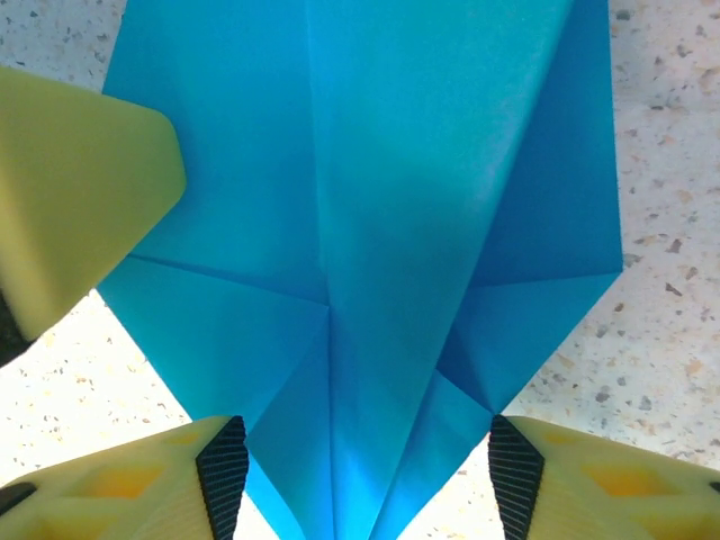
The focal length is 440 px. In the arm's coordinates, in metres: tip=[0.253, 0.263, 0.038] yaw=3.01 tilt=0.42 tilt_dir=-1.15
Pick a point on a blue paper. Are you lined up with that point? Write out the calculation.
Blue paper: pixel (390, 233)
Going straight down, the gripper lands at: (375, 423)
Error right in the picture: about 0.006 m
Error up in the picture: about 0.043 m
Picture right, in the arm's axes = (cos(yaw), sin(yaw)) = (cos(3.01), sin(3.01)) = (-0.991, 0.131)
Picture up, in the arm's axes = (-sin(yaw), cos(yaw)) = (-0.131, -0.991)
Move = error right * picture right + error up * picture up = 0.006 * (-0.991, 0.131) + 0.043 * (-0.131, -0.991) = (-0.012, -0.042) m
Target = tip + move = (0.253, 0.263) + (-0.012, -0.042) = (0.241, 0.221) m
Distance to move = sqrt((-0.012)^2 + (-0.042)^2) = 0.044 m
Lined up (within 0.02 m)? 0.044 >= 0.02, so no
